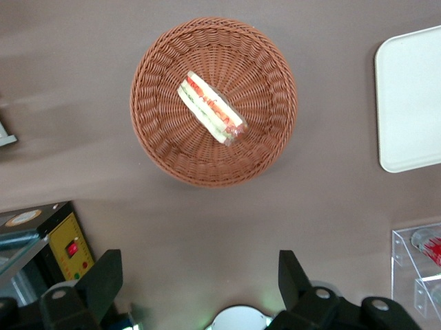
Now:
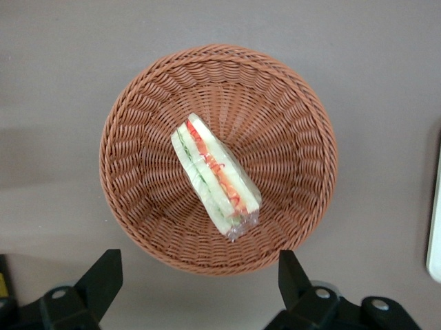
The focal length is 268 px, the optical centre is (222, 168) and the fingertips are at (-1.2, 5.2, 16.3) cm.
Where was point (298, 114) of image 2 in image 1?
[264, 60]
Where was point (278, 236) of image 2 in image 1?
[264, 152]
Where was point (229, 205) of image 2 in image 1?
[223, 123]
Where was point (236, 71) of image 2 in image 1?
[215, 35]
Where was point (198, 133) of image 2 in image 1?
[195, 84]
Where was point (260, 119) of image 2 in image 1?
[238, 69]
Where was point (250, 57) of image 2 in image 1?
[223, 23]
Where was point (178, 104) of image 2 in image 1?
[178, 66]
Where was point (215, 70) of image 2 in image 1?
[200, 37]
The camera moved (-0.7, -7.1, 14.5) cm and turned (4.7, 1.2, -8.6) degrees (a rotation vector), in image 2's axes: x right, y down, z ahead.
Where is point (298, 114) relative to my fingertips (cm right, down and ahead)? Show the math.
Match in image 1: (264, 60)
Lens distortion: small
With the camera's turn undone = (264, 60) rotated by (-4.7, -1.2, 8.6) degrees = (271, 92)
Disparity in x = 271 − 298 = -27 px
Pixels from centre = 271 − 222 = 49 px
Depth = (focal length × move right − pixels from centre × move ahead) / disparity = (268 × (-0.7) − 49 × 14.5) / (-27) = (-187.6 − 710.5) / (-27) = -898.1 / (-27) = 33.3 cm
Right of the camera = (x − centre x) × depth / focal length = (298 − 222) × 33.3 / 268 = 9.4 cm
Down from the camera = (y − centre y) × depth / focal length = (114 − 168) × 33.3 / 268 = -6.7 cm
Offset = (right, down, depth) − fingertips = (9.4, -6.7, 33.3) − (-1.2, 5.2, 16.3) = (10.6, -11.9, 17.0) cm
Between the fingers? no
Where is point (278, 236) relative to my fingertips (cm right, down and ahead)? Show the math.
Match in image 1: (264, 152)
Lens distortion: small
With the camera's turn undone = (264, 152) rotated by (-4.7, -1.2, 8.6) degrees = (259, 180)
Disparity in y = 180 − 236 = -56 px
Pixels from centre = 180 − 168 = 12 px
Depth = (focal length × move down − pixels from centre × move ahead) / disparity = (268 × (-7.1) − 12 × 14.5) / (-56) = (-1902.8 − 174) / (-56) = -2076.8 / (-56) = 37.1 cm
Right of the camera = (x − centre x) × depth / focal length = (278 − 222) × 37.1 / 268 = 7.8 cm
Down from the camera = (y − centre y) × depth / focal length = (236 − 168) × 37.1 / 268 = 9.4 cm
Offset = (right, down, depth) − fingertips = (7.8, 9.4, 37.1) − (-1.2, 5.2, 16.3) = (9.0, 4.2, 20.8) cm
Between the fingers? no
